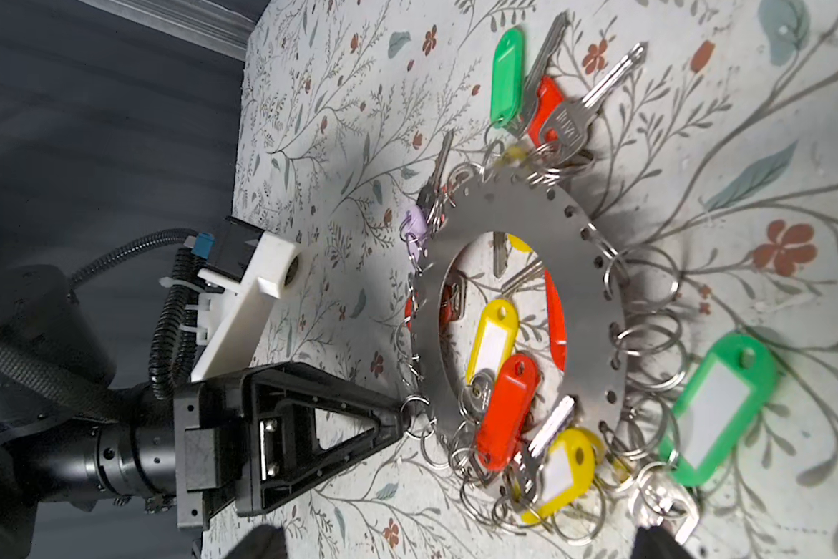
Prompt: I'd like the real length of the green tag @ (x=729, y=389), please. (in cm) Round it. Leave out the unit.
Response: 5

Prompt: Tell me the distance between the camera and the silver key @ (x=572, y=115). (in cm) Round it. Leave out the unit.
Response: 21

